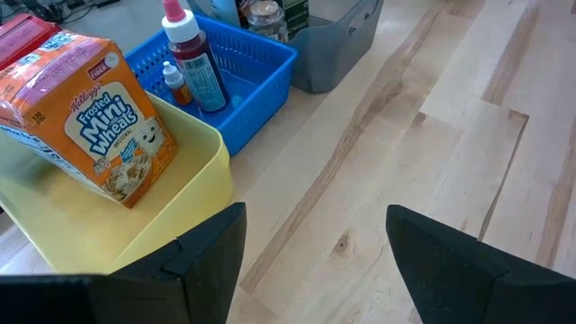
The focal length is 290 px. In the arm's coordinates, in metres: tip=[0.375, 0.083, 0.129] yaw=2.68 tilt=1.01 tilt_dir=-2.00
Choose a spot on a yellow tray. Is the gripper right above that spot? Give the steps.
Yellow tray: pixel (180, 171)
Spot straight below the gripper: (314, 295)
Gap right in the image ≈ -0.119 m
Gap up in the image ≈ 0.109 m
Image right, in the arm's axes = (cos(yaw), sin(yaw)) = (cos(2.68), sin(2.68)) = (-0.895, 0.445)
Image up, in the arm's axes = (-sin(yaw), cos(yaw)) = (-0.445, -0.895)
Move = gap right × image right + gap up × image up = -0.119 × (-0.895, 0.445) + 0.109 × (-0.445, -0.895) = (0.058, -0.151) m
Target = tip + move = (0.375, 0.083) + (0.058, -0.151) = (0.433, -0.068) m
Distance to move = √(0.058² + (-0.151)²) = 0.162 m
Lined up (within 0.02 m)? 0.162 ≥ 0.02, so no
